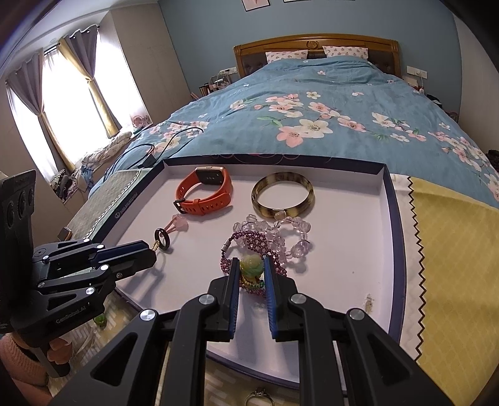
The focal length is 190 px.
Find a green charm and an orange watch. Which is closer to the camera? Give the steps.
Green charm: pixel (252, 264), depth ≈ 13.3 cm
Orange watch: pixel (206, 175), depth ≈ 22.3 cm
Compare the depths: 13.3 < 22.3
Answer: green charm
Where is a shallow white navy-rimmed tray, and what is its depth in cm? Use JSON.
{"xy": [356, 258], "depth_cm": 12.9}
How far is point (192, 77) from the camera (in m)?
2.12
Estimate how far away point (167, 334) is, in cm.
6.5
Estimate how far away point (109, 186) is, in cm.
35.2
